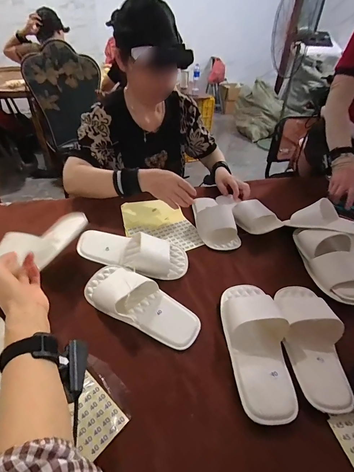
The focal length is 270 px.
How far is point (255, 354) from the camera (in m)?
0.429
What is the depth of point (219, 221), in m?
0.699
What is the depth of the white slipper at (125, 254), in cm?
58.6
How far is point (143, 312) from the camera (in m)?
0.460
